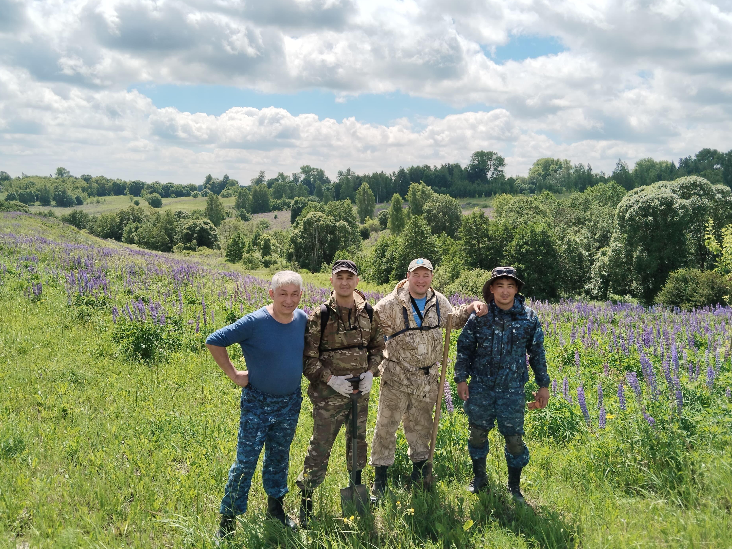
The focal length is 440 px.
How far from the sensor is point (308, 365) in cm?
421

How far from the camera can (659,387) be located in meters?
5.51

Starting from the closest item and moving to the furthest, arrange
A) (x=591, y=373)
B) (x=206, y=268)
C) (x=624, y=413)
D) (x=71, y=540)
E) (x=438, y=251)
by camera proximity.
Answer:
1. (x=71, y=540)
2. (x=624, y=413)
3. (x=591, y=373)
4. (x=206, y=268)
5. (x=438, y=251)

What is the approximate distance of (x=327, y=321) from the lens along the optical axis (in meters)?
4.23

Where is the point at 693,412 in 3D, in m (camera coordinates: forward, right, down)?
(4.75, 3.59, 1.52)

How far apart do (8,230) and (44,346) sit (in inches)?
1003

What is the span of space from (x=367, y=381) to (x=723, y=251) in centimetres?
804

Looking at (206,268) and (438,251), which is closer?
(206,268)

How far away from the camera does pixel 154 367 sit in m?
8.41

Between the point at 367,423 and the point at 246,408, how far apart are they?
263cm

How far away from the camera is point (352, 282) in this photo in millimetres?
4162

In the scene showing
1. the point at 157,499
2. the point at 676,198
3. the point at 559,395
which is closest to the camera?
the point at 157,499

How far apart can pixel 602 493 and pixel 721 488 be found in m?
0.99

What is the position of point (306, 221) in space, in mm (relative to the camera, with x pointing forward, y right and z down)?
(58754, -7721, -6919)

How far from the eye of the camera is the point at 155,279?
55.0 feet

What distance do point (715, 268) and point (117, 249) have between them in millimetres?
31693

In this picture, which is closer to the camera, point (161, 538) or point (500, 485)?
point (161, 538)

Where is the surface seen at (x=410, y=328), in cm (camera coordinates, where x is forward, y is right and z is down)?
(456, 46, 56)

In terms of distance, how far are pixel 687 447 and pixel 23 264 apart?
62.3 ft

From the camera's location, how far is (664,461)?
4.40 metres

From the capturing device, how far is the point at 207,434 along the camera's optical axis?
578 centimetres

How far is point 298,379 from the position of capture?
4.06 metres

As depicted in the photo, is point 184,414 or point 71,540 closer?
point 71,540
